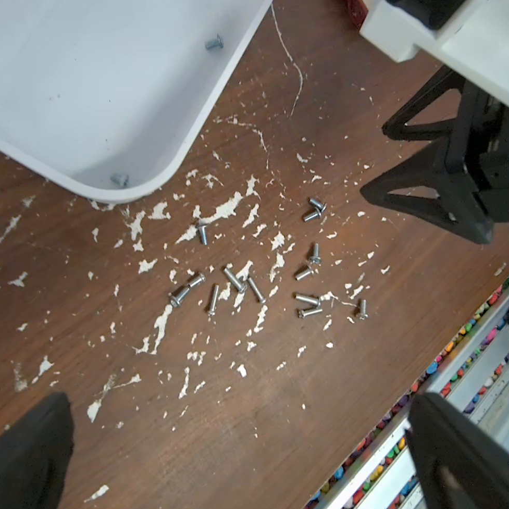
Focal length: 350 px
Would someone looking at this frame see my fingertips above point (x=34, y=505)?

yes

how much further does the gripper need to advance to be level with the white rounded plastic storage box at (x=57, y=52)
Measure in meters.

0.233 m

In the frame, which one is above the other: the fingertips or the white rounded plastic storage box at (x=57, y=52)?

the white rounded plastic storage box at (x=57, y=52)

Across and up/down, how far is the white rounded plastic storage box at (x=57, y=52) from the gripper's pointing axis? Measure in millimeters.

left by 139 mm; up by 69 mm

